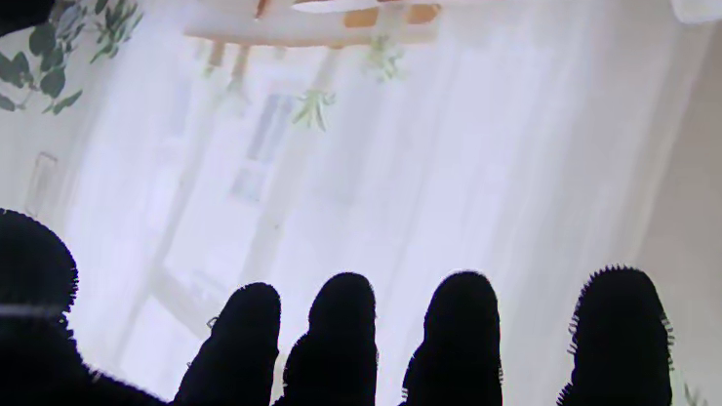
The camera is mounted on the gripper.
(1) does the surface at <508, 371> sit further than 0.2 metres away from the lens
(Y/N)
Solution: Y
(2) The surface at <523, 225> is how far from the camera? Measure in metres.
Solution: about 0.451 metres
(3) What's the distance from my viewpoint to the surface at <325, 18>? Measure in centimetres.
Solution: about 66.1 centimetres
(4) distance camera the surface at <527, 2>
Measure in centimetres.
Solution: about 48.3 centimetres
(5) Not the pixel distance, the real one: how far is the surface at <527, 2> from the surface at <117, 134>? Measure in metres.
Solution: about 0.712 metres
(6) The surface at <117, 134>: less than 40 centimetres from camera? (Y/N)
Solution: N
